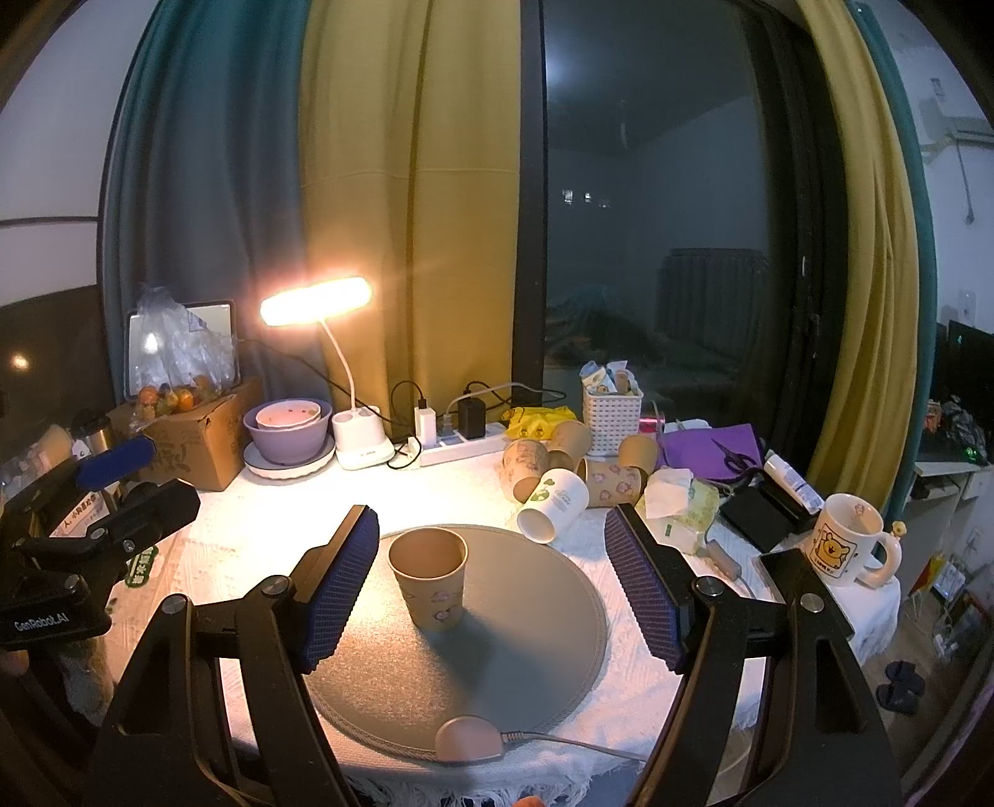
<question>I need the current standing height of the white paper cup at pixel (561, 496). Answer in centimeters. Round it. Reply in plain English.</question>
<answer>Its top is 7 centimetres up.</answer>
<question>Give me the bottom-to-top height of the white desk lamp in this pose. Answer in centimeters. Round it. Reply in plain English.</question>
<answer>It's 30 centimetres tall.</answer>
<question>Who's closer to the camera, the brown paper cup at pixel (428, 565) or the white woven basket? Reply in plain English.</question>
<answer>the brown paper cup</answer>
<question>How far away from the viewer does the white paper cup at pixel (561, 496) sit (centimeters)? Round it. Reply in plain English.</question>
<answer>That's 45 centimetres.</answer>
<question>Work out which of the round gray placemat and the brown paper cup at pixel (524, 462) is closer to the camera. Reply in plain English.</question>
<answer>The round gray placemat is the nearer one.</answer>
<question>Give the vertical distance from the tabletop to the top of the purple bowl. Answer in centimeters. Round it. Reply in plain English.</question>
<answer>It reaches 9 centimetres.</answer>
